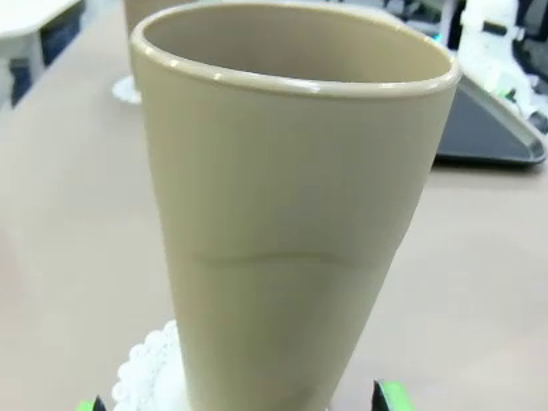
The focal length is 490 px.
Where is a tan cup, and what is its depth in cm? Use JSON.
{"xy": [298, 115], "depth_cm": 8.5}
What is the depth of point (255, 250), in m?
0.111
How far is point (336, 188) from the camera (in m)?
0.097
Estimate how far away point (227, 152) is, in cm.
9.6
